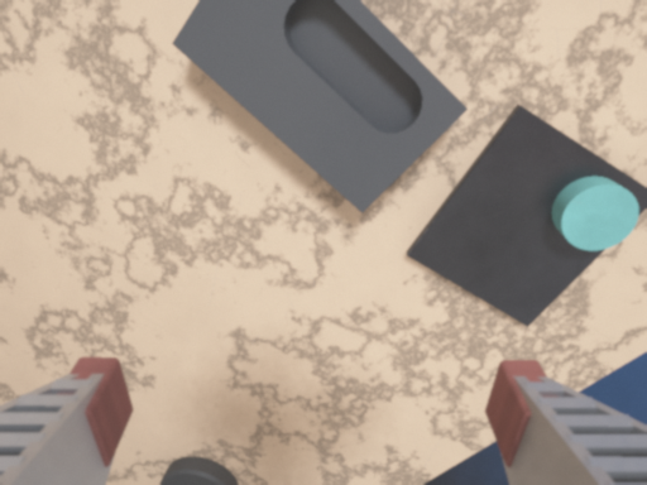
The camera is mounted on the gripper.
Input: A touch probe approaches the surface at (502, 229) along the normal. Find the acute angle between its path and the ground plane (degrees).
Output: 90
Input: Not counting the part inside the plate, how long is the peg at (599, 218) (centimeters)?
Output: 2.0
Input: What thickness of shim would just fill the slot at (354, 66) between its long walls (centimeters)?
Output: 3.8
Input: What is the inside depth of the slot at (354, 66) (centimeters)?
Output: 1.9
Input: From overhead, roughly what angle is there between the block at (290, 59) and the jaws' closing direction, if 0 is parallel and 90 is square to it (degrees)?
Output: 40
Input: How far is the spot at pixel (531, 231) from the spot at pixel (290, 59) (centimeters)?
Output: 21.4
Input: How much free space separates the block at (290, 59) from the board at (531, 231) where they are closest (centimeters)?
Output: 3.4
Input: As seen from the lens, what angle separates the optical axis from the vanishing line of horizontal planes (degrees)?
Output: 64
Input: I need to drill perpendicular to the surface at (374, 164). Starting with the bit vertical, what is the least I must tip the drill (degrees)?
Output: 0
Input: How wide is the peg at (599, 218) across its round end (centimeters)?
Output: 4.8
